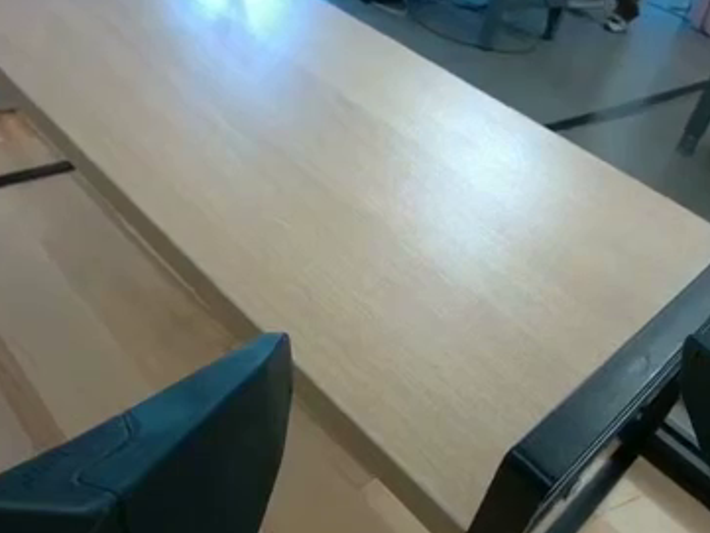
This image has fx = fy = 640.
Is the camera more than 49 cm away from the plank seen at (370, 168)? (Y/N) N
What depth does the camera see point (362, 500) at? 31.0 cm
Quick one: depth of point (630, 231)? 25.8 cm
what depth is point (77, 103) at 26.8 cm
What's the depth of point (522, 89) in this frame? 291.7 cm
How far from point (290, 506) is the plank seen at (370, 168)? 16.2 cm
